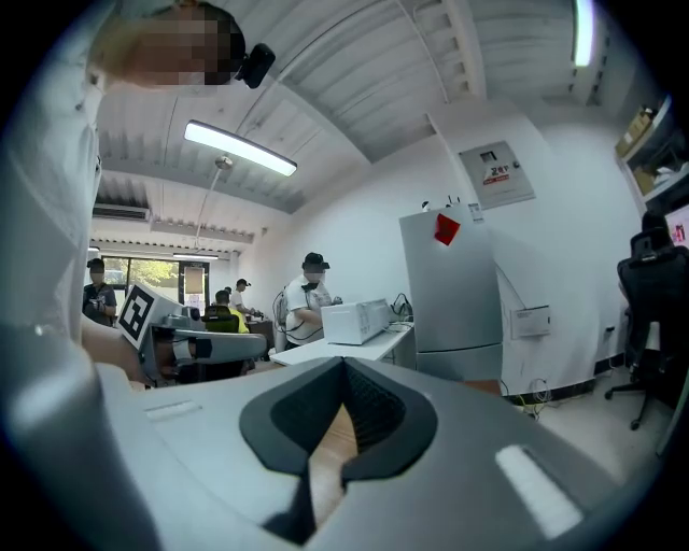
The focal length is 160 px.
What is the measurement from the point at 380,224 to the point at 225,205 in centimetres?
272.9

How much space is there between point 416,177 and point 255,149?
1647 millimetres

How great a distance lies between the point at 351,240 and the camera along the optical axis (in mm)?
2008

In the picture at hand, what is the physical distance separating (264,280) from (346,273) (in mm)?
2220

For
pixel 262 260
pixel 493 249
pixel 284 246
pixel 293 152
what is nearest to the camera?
pixel 493 249

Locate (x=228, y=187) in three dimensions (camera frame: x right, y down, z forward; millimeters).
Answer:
(-1756, -1318, 1955)

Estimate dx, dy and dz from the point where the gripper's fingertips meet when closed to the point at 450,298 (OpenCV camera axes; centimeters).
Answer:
(59.1, 7.6, 70.5)

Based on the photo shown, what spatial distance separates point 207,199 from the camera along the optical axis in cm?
211.3

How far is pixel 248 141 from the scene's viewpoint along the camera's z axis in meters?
1.11

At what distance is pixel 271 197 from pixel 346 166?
138.6 cm

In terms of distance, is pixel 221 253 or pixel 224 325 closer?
pixel 224 325

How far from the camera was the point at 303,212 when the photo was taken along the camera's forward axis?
2.65 meters

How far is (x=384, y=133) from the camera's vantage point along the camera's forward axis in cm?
158.2

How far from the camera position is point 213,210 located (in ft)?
8.04

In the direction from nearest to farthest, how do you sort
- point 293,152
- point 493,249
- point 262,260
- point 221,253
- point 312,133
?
1. point 493,249
2. point 312,133
3. point 293,152
4. point 262,260
5. point 221,253

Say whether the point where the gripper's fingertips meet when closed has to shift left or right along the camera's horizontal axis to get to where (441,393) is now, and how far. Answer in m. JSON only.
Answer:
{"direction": "right", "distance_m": 0.051}

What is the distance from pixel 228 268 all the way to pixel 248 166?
12.627 feet

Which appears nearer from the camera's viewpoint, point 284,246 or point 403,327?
point 403,327

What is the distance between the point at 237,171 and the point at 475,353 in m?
3.13

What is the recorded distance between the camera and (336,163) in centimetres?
200.0

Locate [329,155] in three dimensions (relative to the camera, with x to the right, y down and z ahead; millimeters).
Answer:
(-210, -1590, 1861)

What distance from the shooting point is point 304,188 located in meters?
2.46

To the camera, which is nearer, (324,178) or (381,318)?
(381,318)

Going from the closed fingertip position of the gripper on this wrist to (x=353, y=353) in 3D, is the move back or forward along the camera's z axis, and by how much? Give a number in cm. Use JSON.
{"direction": "forward", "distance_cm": 70.1}

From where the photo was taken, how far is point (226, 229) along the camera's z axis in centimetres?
324.0

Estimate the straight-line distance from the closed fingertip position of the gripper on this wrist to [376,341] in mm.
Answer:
959

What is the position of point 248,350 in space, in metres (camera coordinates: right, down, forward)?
(-0.107, 0.082, 0.153)
